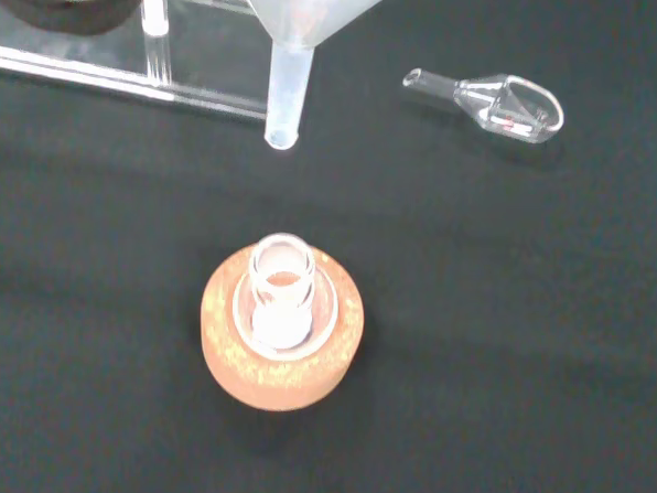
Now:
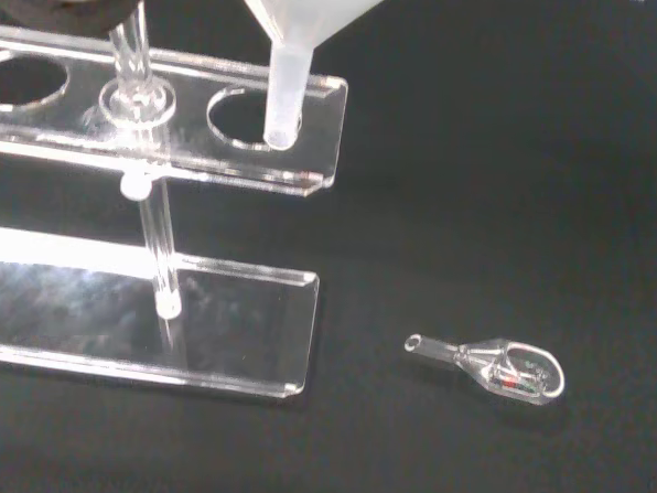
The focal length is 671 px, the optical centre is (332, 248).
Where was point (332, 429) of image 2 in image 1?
[325, 149]
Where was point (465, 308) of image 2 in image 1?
[467, 56]
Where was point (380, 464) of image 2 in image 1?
[373, 183]
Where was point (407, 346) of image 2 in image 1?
[405, 81]
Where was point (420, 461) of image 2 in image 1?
[413, 183]
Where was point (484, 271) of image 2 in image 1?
[488, 26]
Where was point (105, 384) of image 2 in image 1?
[88, 88]
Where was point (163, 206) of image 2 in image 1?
out of view
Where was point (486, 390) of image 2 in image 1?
[483, 130]
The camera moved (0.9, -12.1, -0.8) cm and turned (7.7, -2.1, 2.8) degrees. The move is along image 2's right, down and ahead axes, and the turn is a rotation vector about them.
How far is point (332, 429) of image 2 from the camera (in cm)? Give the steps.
Same point in image 1: (325, 149)
Lens distortion: small
With the camera's turn undone = (325, 149) rotated by (-7.7, 2.1, -2.8) degrees = (347, 240)
Parallax in y = 240 − 429 = -189 px
Pixels from centre = 240 − 248 = -8 px
Depth = (focal length × move down − pixels from centre × move ahead) / parallax = (671 × (-12.1) − (-8) × (-0.8)) / (-189) = (-8119.1 − 6.4) / (-189) = -8125.5 / (-189) = 43.0 cm
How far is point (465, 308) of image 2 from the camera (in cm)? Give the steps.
Same point in image 1: (467, 56)
Lens distortion: small
With the camera's turn undone = (467, 56) rotated by (-7.7, 2.1, -2.8) degrees = (481, 143)
Parallax in y = 143 − 308 = -165 px
Pixels from centre = 143 − 248 = -105 px
Depth = (focal length × move down − pixels from centre × move ahead) / parallax = (671 × (-12.1) − (-105) × (-0.8)) / (-165) = (-8119.1 − 84) / (-165) = -8203.1 / (-165) = 49.7 cm
